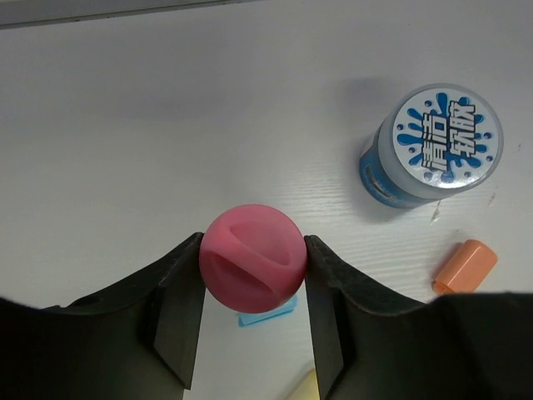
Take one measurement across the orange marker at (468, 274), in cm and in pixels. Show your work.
Physical size ≈ 2.4 cm
Endpoints: (450, 260), (480, 283)
Size in pixels = √((480 - 450)² + (283 - 260)²) = 38 px
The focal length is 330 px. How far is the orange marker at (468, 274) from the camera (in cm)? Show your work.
Depth = focal length × physical size / size in pixels = 330 × 2.4 / 38 = 20.8 cm
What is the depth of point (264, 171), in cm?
24.9
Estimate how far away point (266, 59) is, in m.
0.261
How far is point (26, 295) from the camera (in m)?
0.244
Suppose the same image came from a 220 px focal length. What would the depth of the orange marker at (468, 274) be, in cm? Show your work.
Depth = focal length × physical size / size in pixels = 220 × 2.4 / 38 = 13.9 cm
